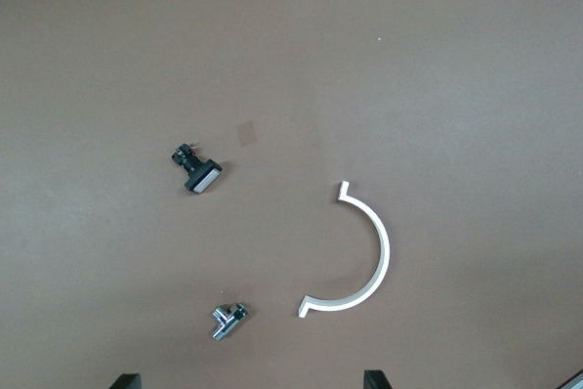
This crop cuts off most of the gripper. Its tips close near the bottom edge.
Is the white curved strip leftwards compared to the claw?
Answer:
no
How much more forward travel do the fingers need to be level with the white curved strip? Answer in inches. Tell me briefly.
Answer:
Roughly 13.9in ahead of the tips.
